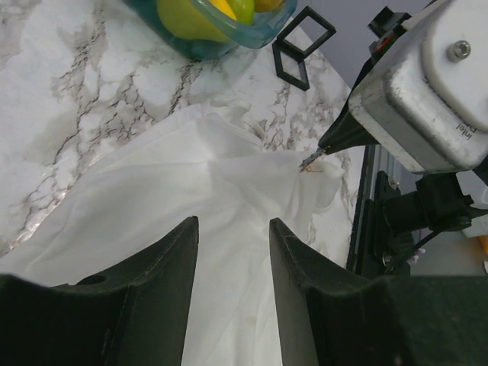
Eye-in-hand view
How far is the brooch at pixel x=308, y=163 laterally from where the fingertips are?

5.9 cm right.

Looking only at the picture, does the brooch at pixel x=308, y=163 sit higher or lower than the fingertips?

Higher.

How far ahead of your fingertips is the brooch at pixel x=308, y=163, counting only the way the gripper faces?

9.7 cm.

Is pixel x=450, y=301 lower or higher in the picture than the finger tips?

Lower.

